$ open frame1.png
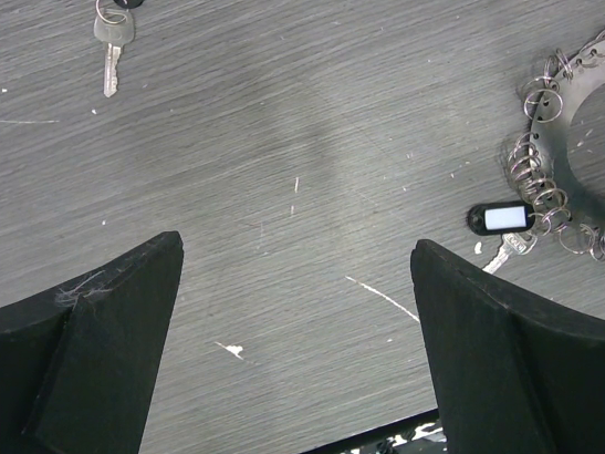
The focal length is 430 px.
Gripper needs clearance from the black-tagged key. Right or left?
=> left
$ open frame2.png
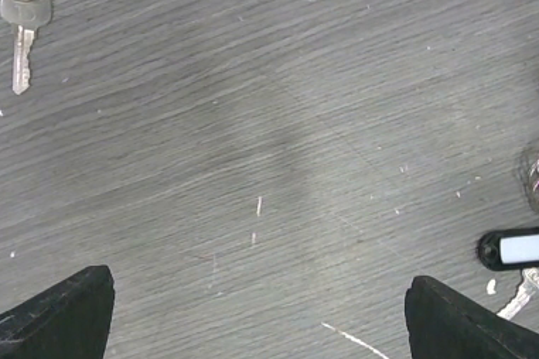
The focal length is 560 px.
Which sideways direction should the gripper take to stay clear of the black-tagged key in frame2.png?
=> left
